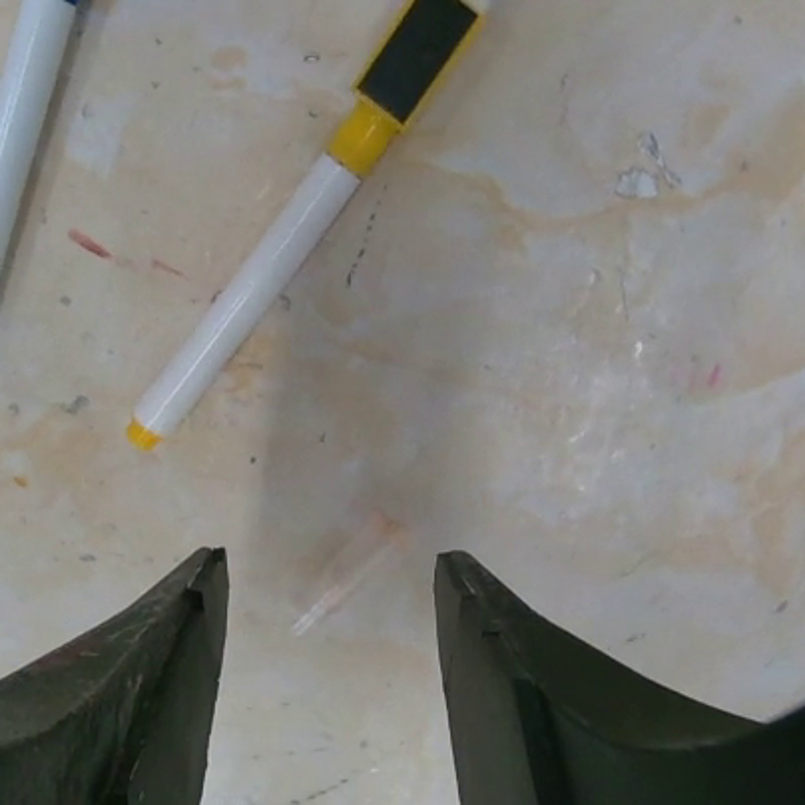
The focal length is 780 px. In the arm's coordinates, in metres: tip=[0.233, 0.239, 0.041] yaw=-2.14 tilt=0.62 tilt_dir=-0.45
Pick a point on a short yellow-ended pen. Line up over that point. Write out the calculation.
Short yellow-ended pen: at (441, 18)
Where the gripper would land: (347, 519)
Error right in the picture: about 0.017 m
Error up in the picture: about 0.098 m
Picture right, in the arm's axes = (cos(yaw), sin(yaw)) = (cos(-2.14), sin(-2.14)) = (-0.539, -0.842)
Picture up, in the arm's axes = (-sin(yaw), cos(yaw)) = (0.842, -0.539)
Move = error right * picture right + error up * picture up = 0.017 * (-0.539, -0.842) + 0.098 * (0.842, -0.539) = (0.073, -0.067) m
Goal = tip + move = (0.233, 0.239) + (0.073, -0.067) = (0.306, 0.172) m
Length of the move = sqrt(0.073^2 + (-0.067)^2) = 0.099 m
Already lined up (within 0.02 m)? 0.099 >= 0.02, so no
